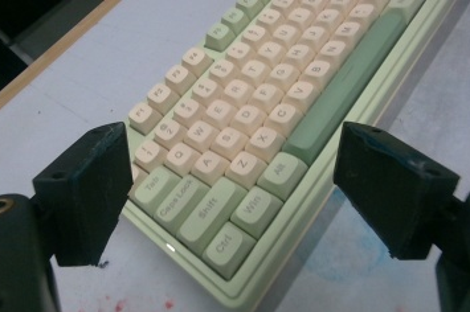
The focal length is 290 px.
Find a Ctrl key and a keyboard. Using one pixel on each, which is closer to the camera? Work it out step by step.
Ctrl key: at (231, 246), depth ≈ 13.3 cm
Keyboard: at (297, 66), depth ≈ 18.4 cm
Depths: 13.3 < 18.4
Closer to the camera: Ctrl key
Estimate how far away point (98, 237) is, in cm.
8.1
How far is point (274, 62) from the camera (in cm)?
19.1
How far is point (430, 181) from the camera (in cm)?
7.0
